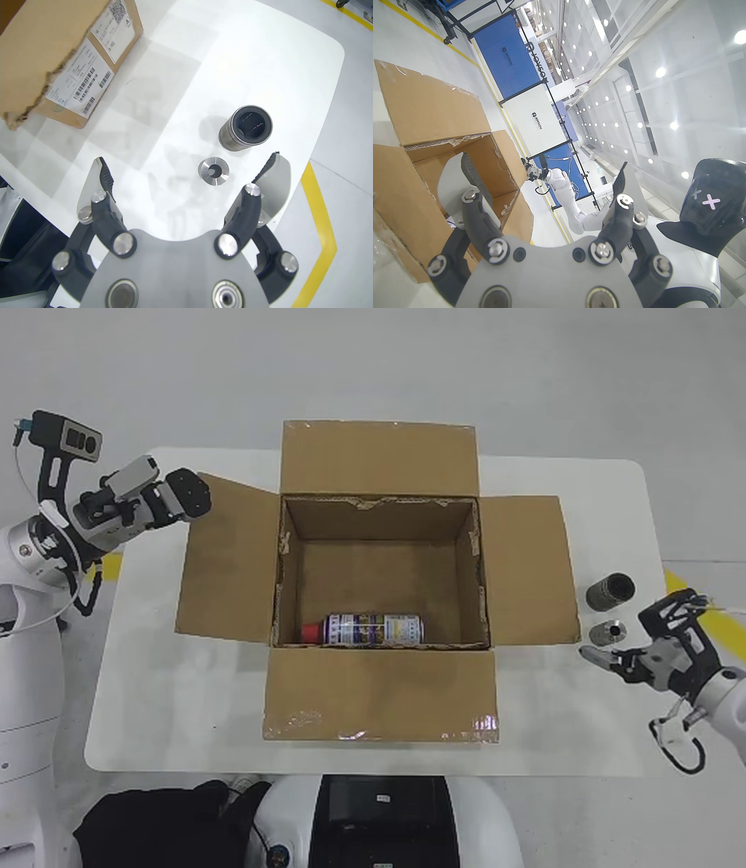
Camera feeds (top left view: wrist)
When the collet at column 214, row 171 and the table at column 233, row 58 are compared by distance to the camera, the closer is the collet.
Comparing how far the bearing at column 245, row 127 and the spot at column 28, row 161 are from the camera, the nearer is the bearing at column 245, row 127.
Relative to the spot at column 77, row 39, the spot at column 312, row 95 is further back by 0.154 m.
From the viewpoint of this photo, the spot at column 211, row 207 is 0.225 m away.
